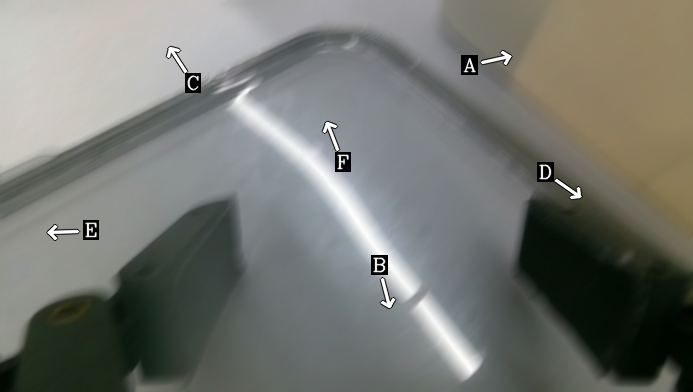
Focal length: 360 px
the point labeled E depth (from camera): 0.11 m
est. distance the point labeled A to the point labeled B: 0.10 m
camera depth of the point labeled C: 0.15 m
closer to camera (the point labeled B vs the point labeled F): The point labeled B
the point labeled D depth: 0.12 m
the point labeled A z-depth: 0.13 m
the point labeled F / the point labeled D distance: 0.09 m
